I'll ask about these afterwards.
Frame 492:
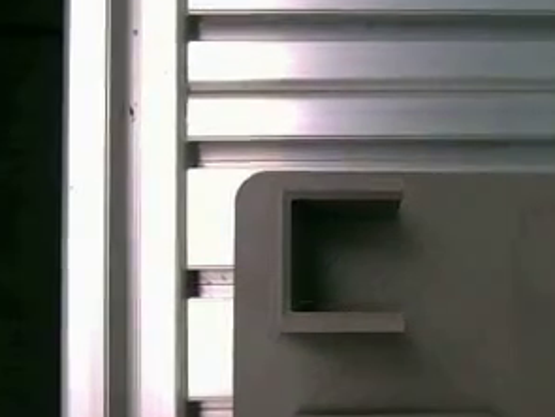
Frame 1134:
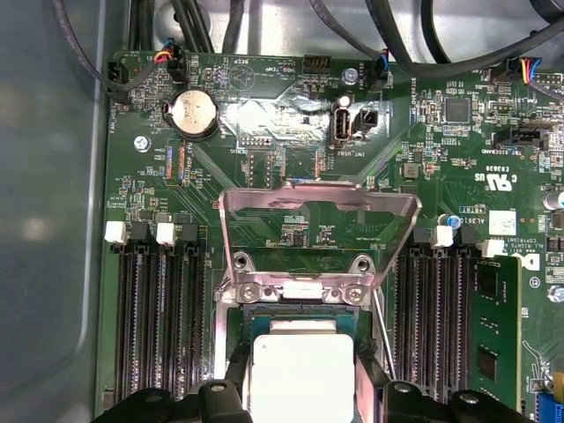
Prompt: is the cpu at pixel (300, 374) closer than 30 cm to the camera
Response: Yes

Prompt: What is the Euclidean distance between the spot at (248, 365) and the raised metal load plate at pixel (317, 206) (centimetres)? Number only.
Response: 7

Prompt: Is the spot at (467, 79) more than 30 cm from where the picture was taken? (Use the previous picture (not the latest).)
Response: No

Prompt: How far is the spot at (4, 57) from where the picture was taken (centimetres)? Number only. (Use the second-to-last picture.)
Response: 115

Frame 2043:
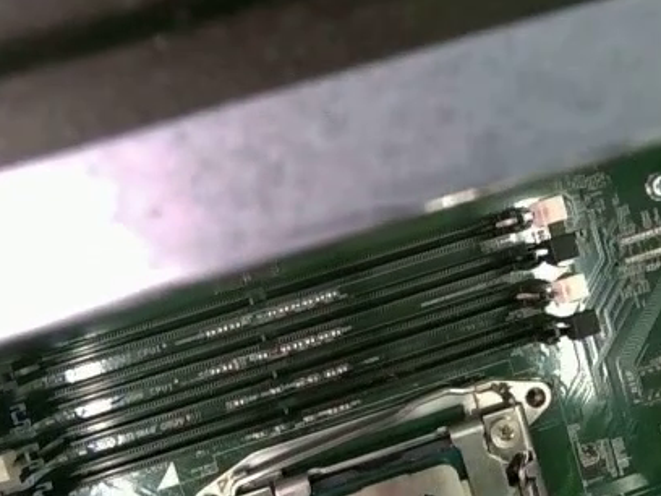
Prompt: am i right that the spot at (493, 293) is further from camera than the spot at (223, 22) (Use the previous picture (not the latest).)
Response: No

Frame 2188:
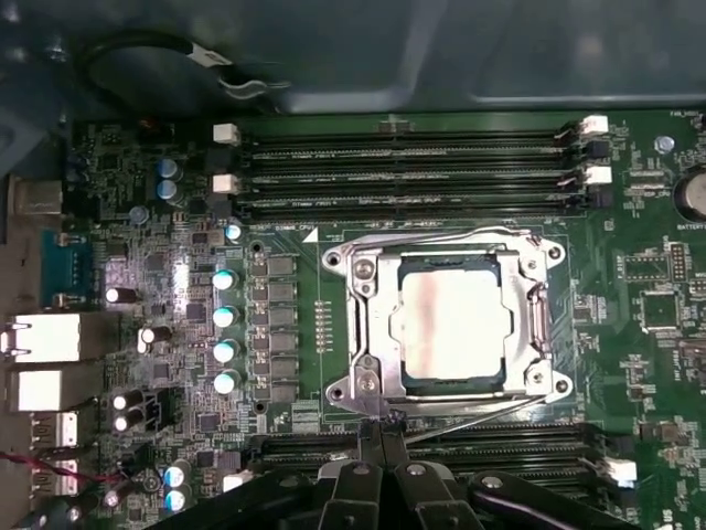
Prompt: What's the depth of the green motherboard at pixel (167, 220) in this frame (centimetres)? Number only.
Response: 19

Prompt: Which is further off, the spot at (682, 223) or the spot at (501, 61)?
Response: spot at (682, 223)

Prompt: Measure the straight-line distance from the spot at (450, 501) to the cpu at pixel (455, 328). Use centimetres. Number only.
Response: 9

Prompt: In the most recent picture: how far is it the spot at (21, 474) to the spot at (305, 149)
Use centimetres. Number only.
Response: 16

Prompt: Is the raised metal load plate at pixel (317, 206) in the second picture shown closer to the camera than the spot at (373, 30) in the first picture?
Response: Yes

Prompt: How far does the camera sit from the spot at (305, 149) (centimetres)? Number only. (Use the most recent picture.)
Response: 19

